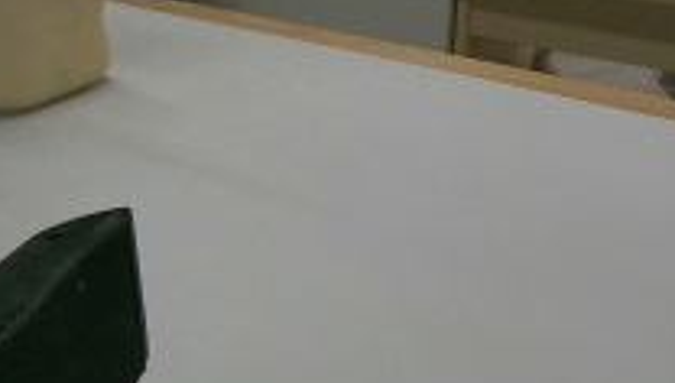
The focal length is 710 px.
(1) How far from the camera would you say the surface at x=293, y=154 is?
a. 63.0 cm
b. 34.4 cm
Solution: b. 34.4 cm
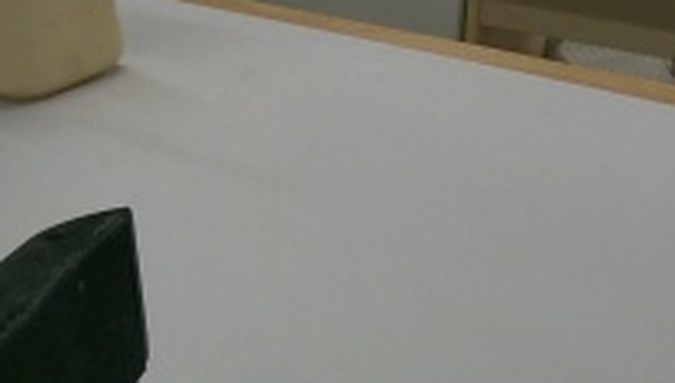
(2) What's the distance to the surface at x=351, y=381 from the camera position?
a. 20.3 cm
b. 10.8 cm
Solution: a. 20.3 cm
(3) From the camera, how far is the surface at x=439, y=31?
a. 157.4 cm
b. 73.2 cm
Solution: a. 157.4 cm
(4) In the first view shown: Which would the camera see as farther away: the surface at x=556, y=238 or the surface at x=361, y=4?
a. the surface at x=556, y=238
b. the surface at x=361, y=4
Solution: b. the surface at x=361, y=4
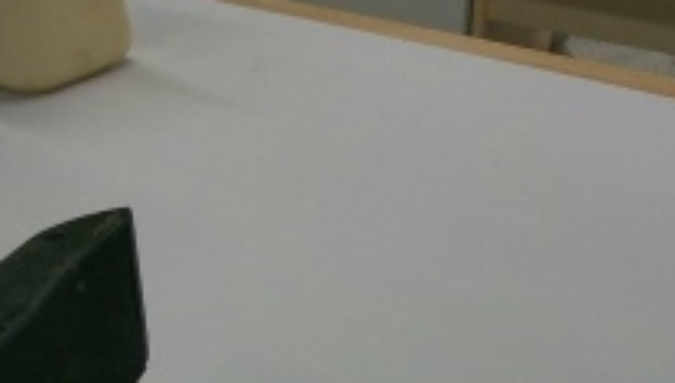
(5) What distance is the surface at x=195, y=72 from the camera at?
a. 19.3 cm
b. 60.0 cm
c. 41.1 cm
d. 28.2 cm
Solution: c. 41.1 cm
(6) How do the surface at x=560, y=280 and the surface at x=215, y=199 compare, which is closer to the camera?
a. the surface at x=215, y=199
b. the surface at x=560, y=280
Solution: b. the surface at x=560, y=280
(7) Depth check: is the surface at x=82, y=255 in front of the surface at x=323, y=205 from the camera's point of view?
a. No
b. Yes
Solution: b. Yes
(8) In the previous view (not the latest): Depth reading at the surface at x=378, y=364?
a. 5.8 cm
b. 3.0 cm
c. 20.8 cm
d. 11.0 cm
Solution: c. 20.8 cm
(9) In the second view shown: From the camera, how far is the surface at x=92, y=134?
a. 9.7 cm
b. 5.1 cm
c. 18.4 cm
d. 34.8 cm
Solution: d. 34.8 cm
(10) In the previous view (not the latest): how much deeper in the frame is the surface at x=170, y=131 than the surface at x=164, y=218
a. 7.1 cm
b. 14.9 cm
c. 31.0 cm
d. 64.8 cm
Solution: a. 7.1 cm
